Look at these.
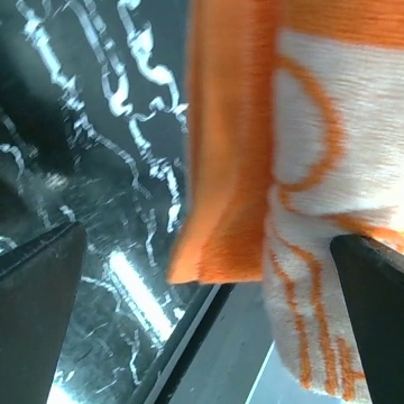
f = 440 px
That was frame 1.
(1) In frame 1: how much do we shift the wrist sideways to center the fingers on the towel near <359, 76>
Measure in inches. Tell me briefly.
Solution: 1.5 in right, roughly.
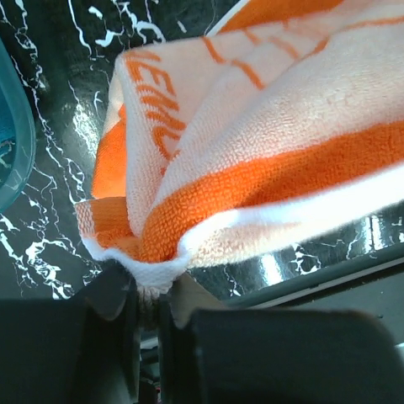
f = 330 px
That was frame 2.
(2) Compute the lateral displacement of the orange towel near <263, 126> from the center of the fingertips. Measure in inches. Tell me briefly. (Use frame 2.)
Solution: It comes to 1.7 in right.
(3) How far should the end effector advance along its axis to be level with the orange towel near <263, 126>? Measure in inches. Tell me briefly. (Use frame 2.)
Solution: Around 0.9 in forward.
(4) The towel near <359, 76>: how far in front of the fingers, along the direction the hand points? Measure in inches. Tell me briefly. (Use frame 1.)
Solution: Estimated 0.3 in.
